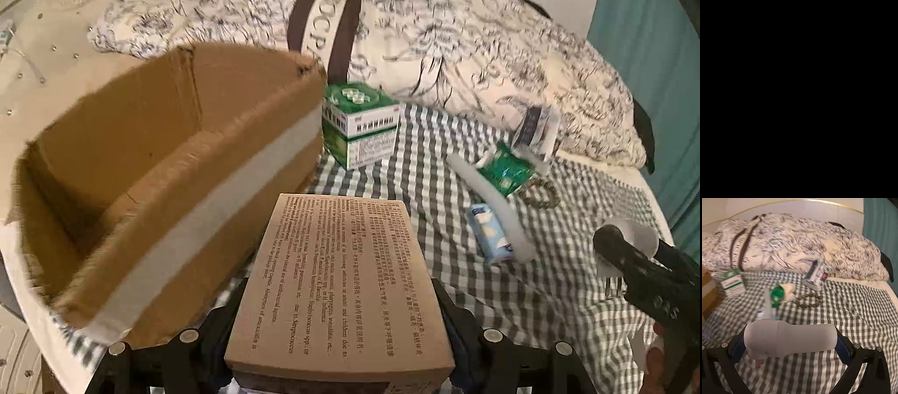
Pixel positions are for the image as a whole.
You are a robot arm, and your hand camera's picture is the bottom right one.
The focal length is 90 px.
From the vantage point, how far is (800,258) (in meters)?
0.368

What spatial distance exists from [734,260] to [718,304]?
26.0 centimetres

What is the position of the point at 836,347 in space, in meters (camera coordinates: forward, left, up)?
(0.085, -0.042, -0.055)

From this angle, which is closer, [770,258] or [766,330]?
[766,330]

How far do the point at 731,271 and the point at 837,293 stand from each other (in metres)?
0.428

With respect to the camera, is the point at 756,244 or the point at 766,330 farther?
the point at 756,244

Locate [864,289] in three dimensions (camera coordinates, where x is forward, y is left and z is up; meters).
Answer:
(0.339, -0.284, 0.030)

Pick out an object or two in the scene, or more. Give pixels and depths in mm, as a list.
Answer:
- white plug (790, 339): 80 mm

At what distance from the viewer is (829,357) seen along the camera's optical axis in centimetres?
16.9

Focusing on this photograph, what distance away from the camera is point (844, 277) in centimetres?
40.6

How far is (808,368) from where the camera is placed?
5.85 inches

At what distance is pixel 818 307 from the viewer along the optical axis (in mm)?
278

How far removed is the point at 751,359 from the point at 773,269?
0.351 metres

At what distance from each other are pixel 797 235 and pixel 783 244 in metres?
0.090

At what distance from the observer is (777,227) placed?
0.404 meters

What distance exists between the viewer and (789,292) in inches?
11.26

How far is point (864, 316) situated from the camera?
253 millimetres
